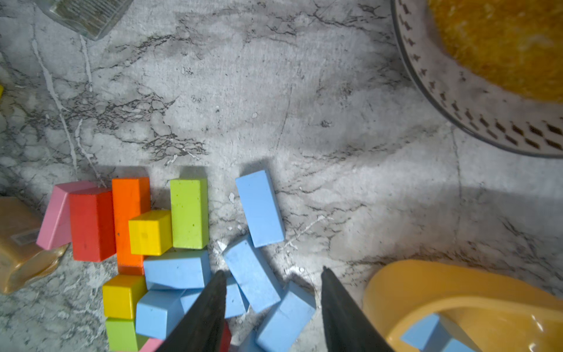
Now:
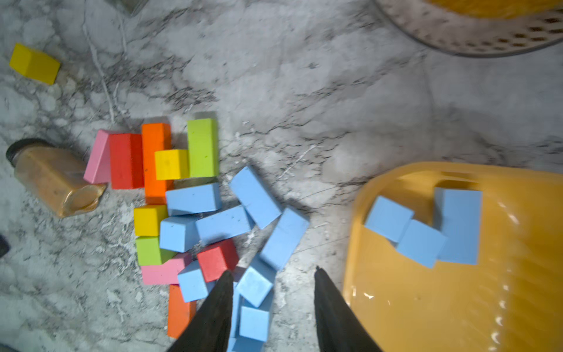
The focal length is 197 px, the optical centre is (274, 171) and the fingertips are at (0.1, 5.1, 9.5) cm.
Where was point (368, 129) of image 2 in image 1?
[385, 203]
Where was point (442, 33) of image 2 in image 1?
[480, 108]
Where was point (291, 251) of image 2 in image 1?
[293, 339]
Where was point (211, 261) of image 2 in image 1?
out of view
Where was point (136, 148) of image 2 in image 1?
[104, 211]
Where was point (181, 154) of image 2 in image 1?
[162, 224]
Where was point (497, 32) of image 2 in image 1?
[545, 114]
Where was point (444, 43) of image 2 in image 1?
[479, 126]
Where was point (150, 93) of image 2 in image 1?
[123, 137]
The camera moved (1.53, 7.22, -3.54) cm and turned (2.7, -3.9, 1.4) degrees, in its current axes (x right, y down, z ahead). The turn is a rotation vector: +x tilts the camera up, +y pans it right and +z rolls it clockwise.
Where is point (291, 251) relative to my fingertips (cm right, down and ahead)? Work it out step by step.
Same point in image 1: (293, 339)
Lens distortion: small
Corrected for the turn = (293, 339) rotated by (-2.7, 3.9, -1.4) degrees = (312, 357)
Shift in y = 357 - 251 = 106 px
Pixels from centre = 357 - 171 = 186 px
Depth = (focal length * move down - pixels from centre * move ahead) / shift = (197 * 7.22 - 186 * (-3.54)) / 106 = (1422.34 - (-658.44)) / 106 = 2080.78 / 106 = 19.6 cm
Right of the camera ≈ 1.7 cm
Down from the camera ≈ 7.5 cm
From the fingertips = (right, down, depth) - fingertips = (1.7, 7.5, 19.6) - (0.1, 5.1, 9.5) = (1.6, 2.4, 10.1) cm
Would the fingertips close on that exact spot? no
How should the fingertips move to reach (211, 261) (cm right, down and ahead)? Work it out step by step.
Same point in image 1: out of view, so can't triangulate
Depth ≈ 20.8 cm
Right of the camera ≈ -6.6 cm
Down from the camera ≈ 9.0 cm
From the fingertips = (right, down, depth) - fingertips = (-6.6, 9.0, 20.8) - (0.1, 5.1, 9.5) = (-6.7, 3.9, 11.3) cm
Would the fingertips close on that exact spot? no
